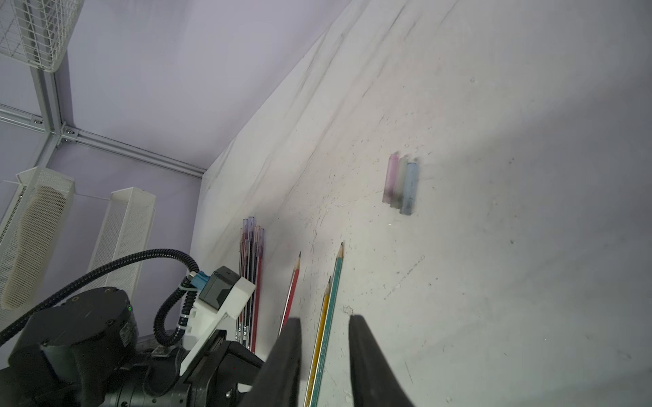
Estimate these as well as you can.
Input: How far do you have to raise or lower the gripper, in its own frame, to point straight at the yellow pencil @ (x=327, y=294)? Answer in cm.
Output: It's 12.1 cm down.
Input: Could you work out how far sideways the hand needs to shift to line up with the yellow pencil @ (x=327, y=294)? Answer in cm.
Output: Approximately 0.4 cm to the right.
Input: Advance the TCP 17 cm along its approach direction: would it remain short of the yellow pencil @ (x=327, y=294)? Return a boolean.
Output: false
